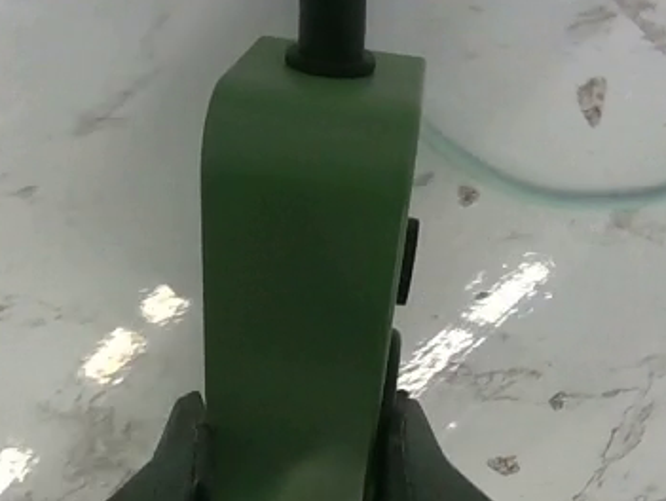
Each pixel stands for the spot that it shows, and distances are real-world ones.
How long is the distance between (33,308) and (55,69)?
5.3 cm

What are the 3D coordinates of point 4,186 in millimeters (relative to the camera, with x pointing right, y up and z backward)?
(-67, 13, -151)

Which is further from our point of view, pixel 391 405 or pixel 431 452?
pixel 391 405

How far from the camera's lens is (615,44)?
164 millimetres

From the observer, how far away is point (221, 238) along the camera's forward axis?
9.8 cm

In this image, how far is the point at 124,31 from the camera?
0.14 meters

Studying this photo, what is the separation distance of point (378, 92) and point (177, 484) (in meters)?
0.06

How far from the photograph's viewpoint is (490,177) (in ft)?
0.56

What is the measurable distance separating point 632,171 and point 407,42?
6.4 centimetres

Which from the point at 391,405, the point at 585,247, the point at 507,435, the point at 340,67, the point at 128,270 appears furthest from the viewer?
the point at 507,435

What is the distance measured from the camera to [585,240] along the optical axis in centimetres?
18.4

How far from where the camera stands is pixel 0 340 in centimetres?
16.4

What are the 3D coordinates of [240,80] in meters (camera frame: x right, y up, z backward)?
(-0.012, 0.022, -0.097)

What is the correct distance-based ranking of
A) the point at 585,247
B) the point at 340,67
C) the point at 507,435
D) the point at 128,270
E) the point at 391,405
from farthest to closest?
the point at 507,435 → the point at 585,247 → the point at 128,270 → the point at 391,405 → the point at 340,67

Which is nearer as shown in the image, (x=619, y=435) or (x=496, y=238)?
(x=496, y=238)

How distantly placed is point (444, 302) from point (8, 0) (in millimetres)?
114

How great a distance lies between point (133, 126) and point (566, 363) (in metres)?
0.13

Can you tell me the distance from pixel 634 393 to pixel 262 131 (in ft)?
0.52

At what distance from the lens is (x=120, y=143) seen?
152 mm

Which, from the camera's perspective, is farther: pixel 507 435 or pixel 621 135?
pixel 507 435

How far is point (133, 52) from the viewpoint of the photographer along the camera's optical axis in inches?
5.72

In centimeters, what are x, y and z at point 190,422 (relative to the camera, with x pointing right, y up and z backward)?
(-2.4, -2.9, -12.2)

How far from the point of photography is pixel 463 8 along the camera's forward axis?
0.15 m
